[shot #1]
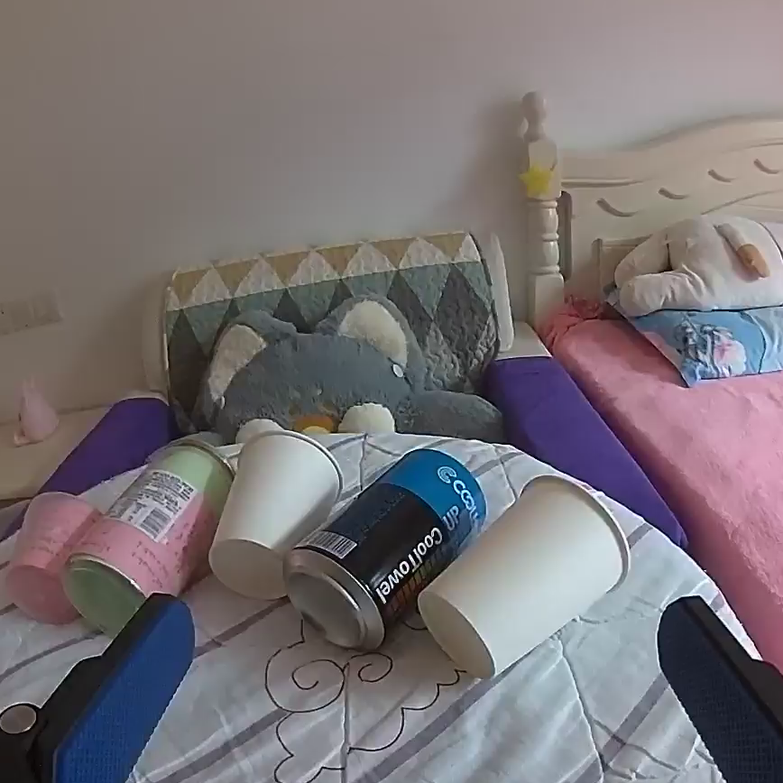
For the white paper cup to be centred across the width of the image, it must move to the left.
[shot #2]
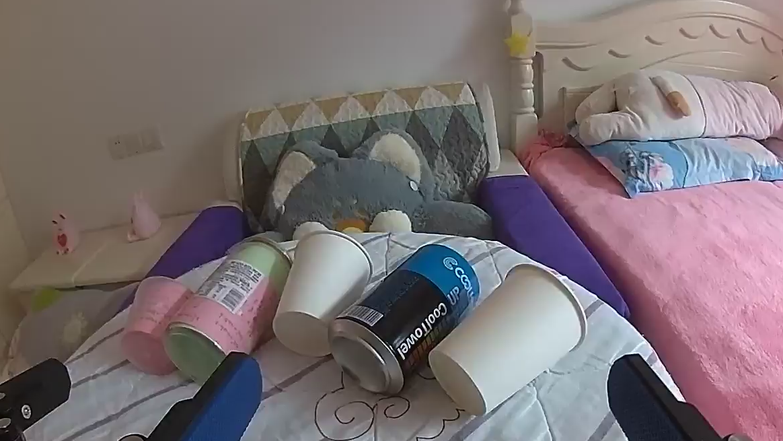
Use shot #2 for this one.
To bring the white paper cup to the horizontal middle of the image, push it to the left.
